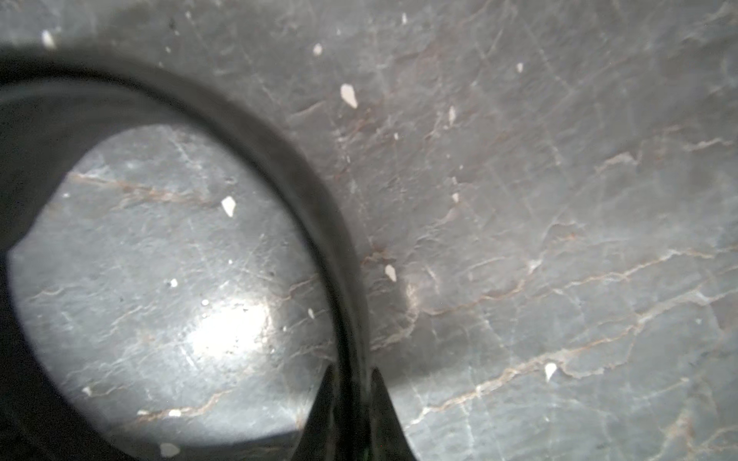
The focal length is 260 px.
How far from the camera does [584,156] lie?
89 mm

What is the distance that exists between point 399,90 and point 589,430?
0.158m

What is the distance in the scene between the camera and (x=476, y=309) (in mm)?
99

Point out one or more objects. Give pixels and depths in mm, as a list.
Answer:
- coiled belt (316, 208): 87 mm

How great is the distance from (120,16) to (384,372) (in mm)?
135

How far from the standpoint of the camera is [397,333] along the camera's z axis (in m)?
0.099

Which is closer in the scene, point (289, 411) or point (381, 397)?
point (381, 397)

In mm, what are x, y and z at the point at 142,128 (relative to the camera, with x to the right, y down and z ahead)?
(-66, -29, 78)

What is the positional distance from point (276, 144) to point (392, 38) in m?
0.046

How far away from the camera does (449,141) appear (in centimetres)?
8.5

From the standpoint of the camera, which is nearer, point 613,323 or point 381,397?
point 381,397

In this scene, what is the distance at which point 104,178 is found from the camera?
3.17 inches

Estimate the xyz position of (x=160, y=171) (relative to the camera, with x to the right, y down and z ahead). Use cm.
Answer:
(-6.2, -1.8, 8.1)

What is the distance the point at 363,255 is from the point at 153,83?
3.15 inches

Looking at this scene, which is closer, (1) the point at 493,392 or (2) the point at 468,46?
(2) the point at 468,46

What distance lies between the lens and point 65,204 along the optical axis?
0.081 m

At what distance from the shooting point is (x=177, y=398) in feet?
0.324

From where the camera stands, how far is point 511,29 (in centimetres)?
7.9
